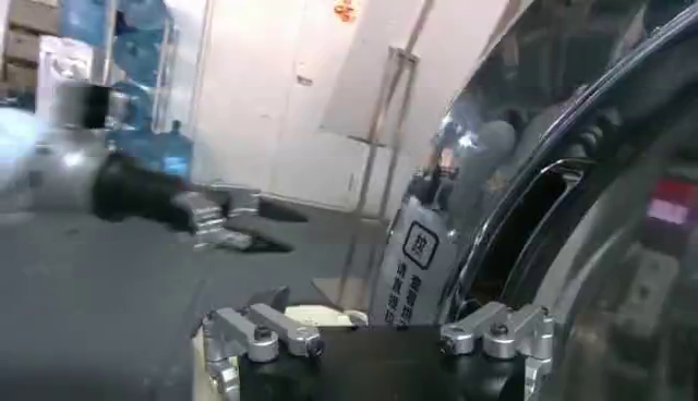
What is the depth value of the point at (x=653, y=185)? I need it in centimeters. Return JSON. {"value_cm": 18.2}
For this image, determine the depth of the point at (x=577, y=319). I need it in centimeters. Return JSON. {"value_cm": 20.3}
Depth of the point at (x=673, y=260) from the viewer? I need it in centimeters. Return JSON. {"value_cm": 18.8}
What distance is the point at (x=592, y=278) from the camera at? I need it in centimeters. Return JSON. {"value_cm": 19.8}
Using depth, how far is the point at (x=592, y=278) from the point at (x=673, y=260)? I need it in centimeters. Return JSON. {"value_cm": 3.9}
